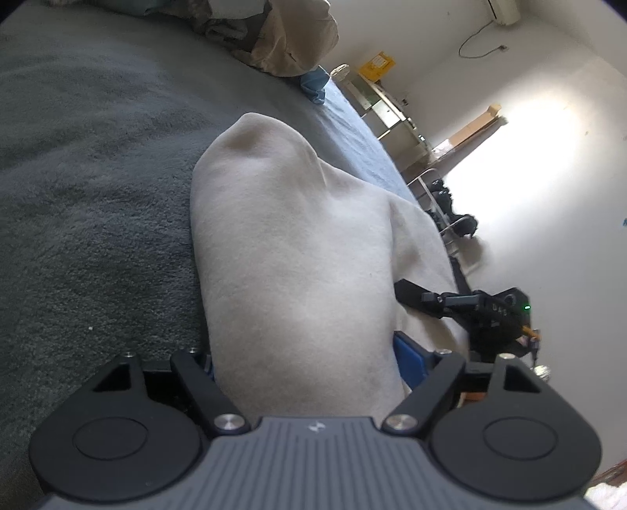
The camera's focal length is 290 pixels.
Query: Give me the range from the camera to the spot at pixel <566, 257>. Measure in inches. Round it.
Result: It's 51in away.
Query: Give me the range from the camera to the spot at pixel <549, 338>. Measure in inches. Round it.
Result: It's 52in away.
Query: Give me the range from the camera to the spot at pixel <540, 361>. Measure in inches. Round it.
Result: It's 52in away.
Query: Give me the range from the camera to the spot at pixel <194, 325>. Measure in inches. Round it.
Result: It's 6in away.
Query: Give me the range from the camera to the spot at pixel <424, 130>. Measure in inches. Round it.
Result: It's 81in away.
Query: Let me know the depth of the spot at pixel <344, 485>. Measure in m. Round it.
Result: That's 0.04m.
